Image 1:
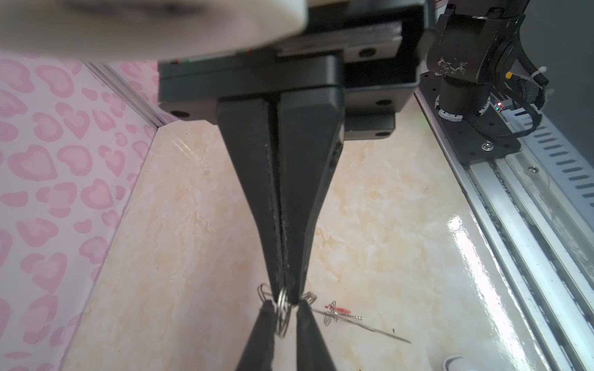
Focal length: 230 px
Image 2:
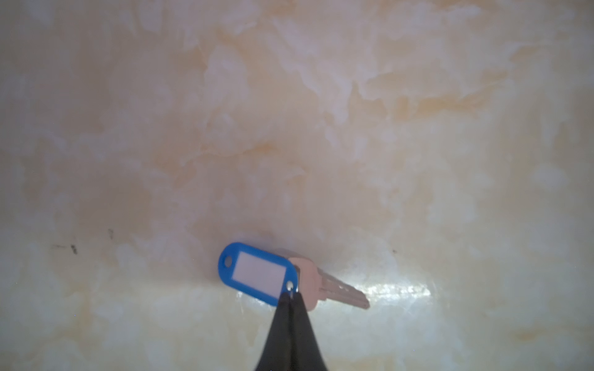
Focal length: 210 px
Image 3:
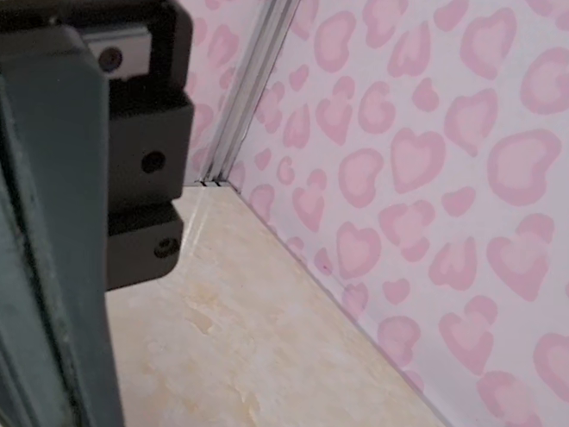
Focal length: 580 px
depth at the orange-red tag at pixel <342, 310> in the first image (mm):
306
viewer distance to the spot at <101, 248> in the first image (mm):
530
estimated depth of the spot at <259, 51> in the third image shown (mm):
923
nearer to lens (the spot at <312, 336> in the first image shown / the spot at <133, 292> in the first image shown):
spot at <312, 336> in the first image shown
